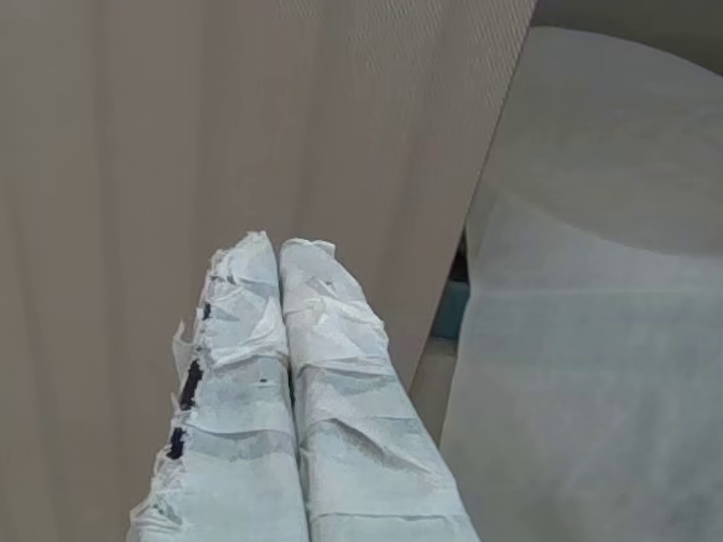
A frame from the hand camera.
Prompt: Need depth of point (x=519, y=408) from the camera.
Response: 48.9 centimetres

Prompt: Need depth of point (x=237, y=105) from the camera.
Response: 32.9 centimetres

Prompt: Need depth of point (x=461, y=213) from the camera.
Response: 37.6 centimetres

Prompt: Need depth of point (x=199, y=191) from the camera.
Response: 35.4 centimetres

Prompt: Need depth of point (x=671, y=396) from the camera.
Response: 49.4 centimetres

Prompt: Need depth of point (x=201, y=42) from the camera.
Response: 31.0 centimetres

